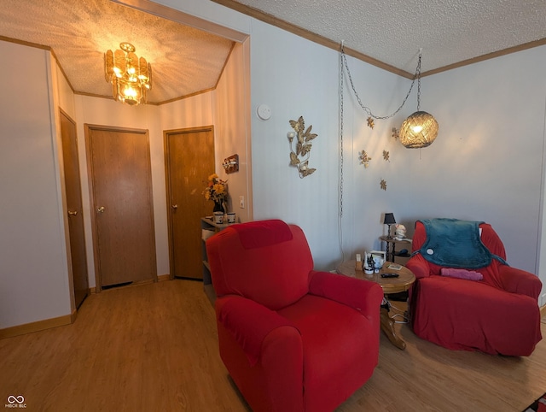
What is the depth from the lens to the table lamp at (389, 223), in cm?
280.1
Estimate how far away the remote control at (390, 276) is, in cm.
182.9
